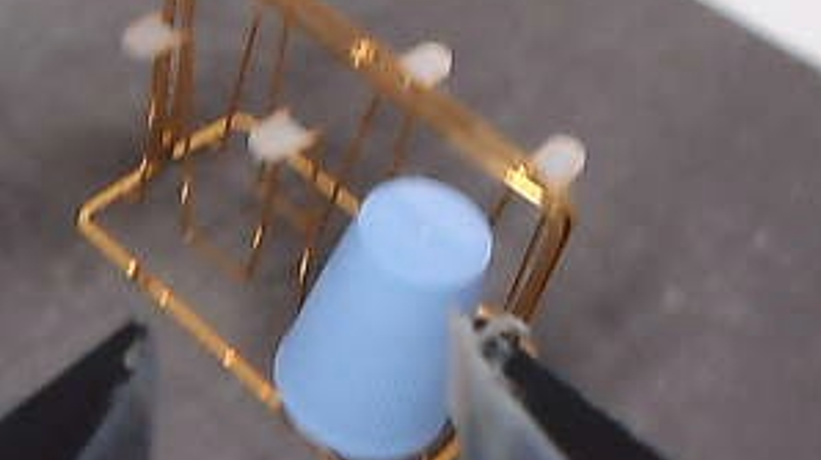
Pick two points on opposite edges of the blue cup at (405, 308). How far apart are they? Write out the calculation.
Physical span ≈ 12.5 cm
Edges: (327, 448), (467, 198)
Span in the image = √((467 − 327)² + (448 − 198)²) = 287 px
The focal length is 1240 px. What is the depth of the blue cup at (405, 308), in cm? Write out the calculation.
Distance from the camera = focal length × physical span ÷ span in the image = 1240 × 12.5 ÷ 287 = 54.0 cm
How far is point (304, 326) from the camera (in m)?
0.530
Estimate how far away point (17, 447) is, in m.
0.097
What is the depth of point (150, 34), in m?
0.542
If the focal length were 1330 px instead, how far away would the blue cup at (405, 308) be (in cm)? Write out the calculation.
Distance from the camera = focal length × physical span ÷ span in the image = 1330 × 12.5 ÷ 287 = 57.9 cm
